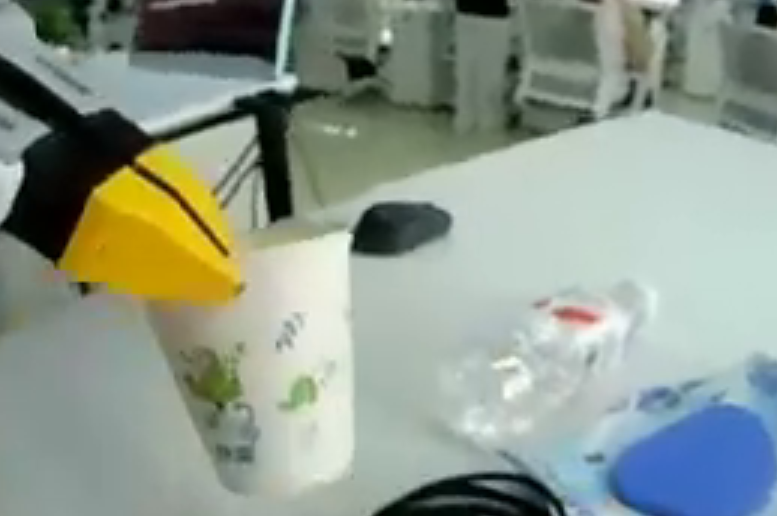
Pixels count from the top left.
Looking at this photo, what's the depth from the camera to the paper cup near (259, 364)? I'd estimate 19 cm.
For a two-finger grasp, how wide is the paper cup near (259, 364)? My estimate is 6 cm.
